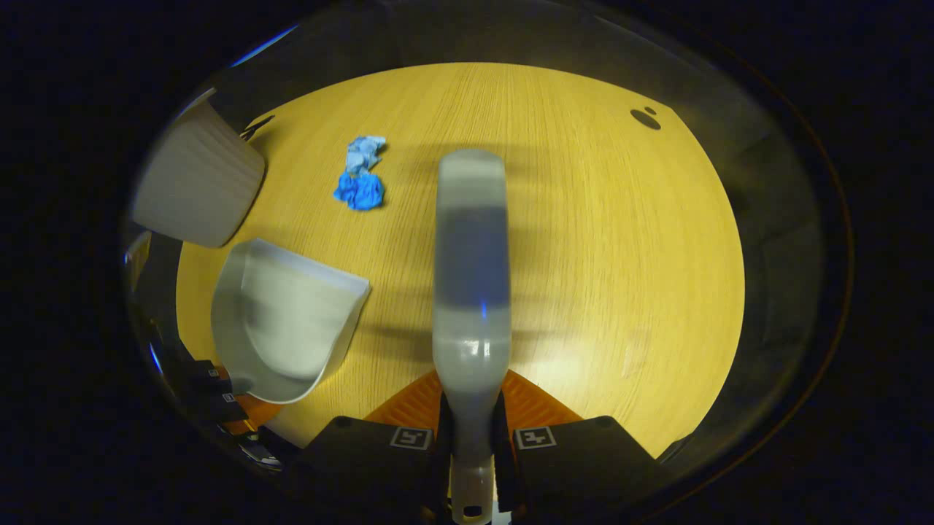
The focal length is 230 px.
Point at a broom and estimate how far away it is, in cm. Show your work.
Position in the image: (470, 262)
Edge pixels: (433, 336), (511, 336)
Span in pixels = 511 - 433 = 78 px
Actual span ≈ 3.7 cm
Depth = focal length · actual span / span in pixels = 230 · 3.7 / 78 = 10.9 cm
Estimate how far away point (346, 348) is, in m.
0.184
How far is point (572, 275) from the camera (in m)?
0.186
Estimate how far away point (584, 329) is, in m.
0.177
